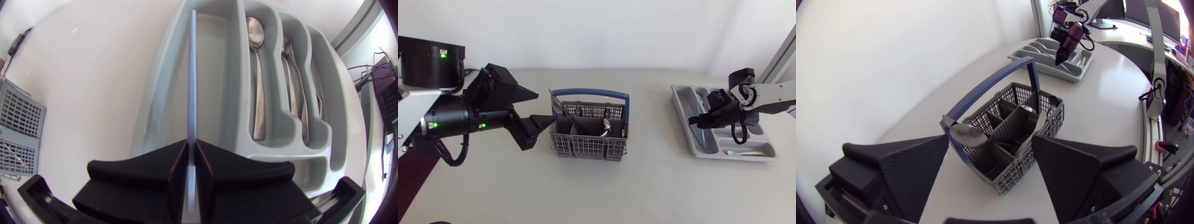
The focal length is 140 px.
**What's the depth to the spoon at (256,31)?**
around 192mm

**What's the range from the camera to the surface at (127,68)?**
around 184mm

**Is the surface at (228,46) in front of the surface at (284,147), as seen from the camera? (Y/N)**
N

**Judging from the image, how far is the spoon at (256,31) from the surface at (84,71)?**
around 292mm

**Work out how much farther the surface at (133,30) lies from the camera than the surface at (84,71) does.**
around 31mm

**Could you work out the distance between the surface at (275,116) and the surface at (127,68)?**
around 207mm

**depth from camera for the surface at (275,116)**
around 148mm

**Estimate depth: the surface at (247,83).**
around 122mm

